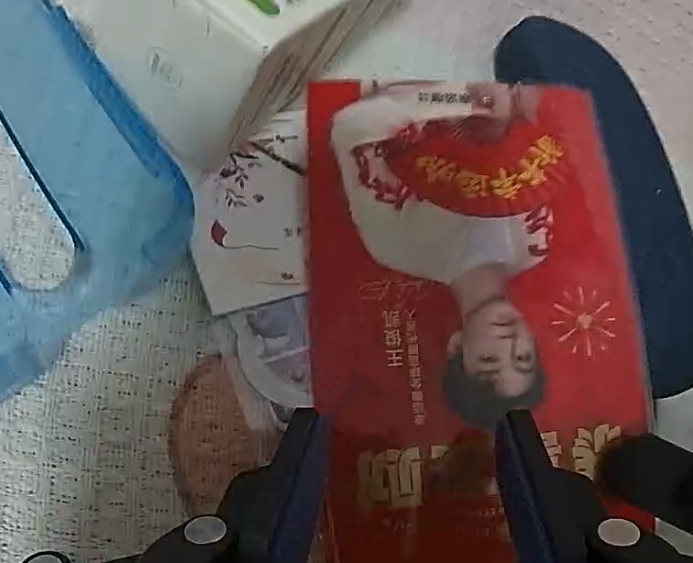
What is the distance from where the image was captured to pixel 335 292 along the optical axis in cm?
13.7

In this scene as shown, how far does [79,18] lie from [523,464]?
0.546 feet

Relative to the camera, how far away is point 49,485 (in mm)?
102

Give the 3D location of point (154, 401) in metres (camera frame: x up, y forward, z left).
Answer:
(-0.026, 0.119, 0.043)

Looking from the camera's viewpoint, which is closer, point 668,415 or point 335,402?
point 335,402

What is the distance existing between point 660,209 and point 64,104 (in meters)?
0.19

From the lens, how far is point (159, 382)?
0.395ft

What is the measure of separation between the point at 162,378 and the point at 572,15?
0.737 feet

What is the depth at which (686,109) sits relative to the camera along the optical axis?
0.26 m

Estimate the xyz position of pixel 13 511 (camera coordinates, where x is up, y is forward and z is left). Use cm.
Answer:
(-4.7, 9.6, 7.2)

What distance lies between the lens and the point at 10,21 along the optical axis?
0.13m

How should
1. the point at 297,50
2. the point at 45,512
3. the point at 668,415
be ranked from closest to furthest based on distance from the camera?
the point at 45,512
the point at 297,50
the point at 668,415

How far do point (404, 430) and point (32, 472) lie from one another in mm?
85

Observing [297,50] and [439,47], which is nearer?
[297,50]

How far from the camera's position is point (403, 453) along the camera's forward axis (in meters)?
0.12

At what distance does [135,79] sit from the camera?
0.419 ft

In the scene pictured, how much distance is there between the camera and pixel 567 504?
0.08 meters
